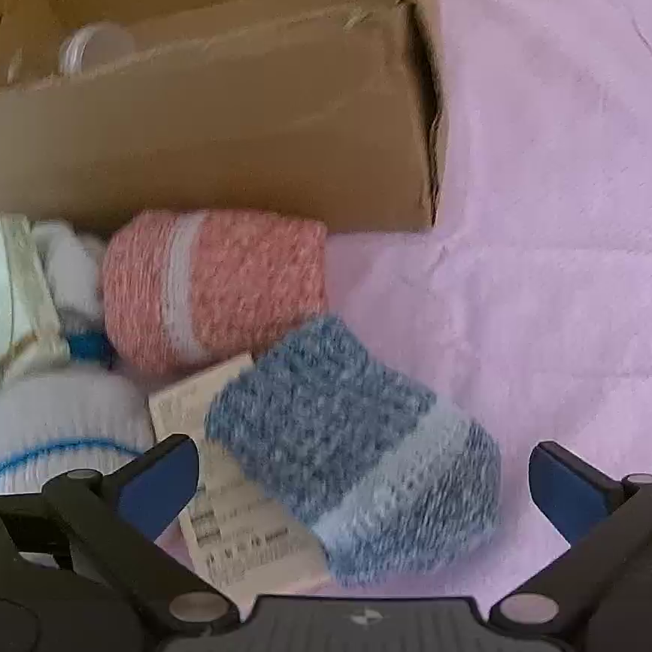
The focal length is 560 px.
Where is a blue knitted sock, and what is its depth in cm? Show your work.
Position in the image: (355, 447)
Opposite edges: (268, 349), (461, 557)
Apparent span = sqrt((461 - 268)^2 + (557 - 349)^2) = 284 px
Actual span: about 7.5 cm
Depth = focal length * actual span / apparent span = 560 * 7.5 / 284 = 14.8 cm
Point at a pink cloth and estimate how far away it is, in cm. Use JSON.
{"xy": [611, 222], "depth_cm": 20.5}
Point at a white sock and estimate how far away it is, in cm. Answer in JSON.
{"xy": [47, 432], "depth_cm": 14.9}
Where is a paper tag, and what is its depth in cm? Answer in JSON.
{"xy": [227, 500], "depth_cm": 15.8}
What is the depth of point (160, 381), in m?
0.204
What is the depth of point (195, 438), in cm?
16.9
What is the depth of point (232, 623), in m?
0.056
